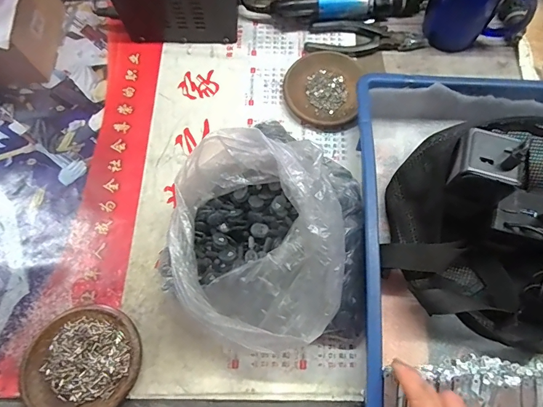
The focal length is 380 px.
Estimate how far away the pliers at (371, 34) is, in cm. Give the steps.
Edges: (304, 43), (426, 43)
True span across the line of sight ≈ 17.5 cm
Apparent span = 426 - 304 = 122 px
Distance = focal length × true span / apparent span = 380 × 17.5 / 122 = 54.5 cm
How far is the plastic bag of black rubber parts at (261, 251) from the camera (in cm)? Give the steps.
Edges: (261, 123), (261, 352)
True span across the line of sight ≈ 23.2 cm
Apparent span = 352 - 123 = 229 px
Distance = focal length × true span / apparent span = 380 × 23.2 / 229 = 38.5 cm
